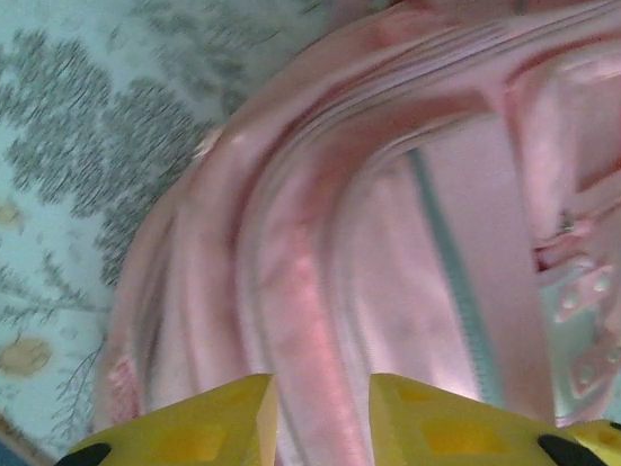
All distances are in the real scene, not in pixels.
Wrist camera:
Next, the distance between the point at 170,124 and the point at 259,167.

roughly 3.6 in

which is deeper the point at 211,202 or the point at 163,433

the point at 211,202

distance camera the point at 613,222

roughly 11.8 in

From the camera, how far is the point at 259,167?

roughly 6.6 in

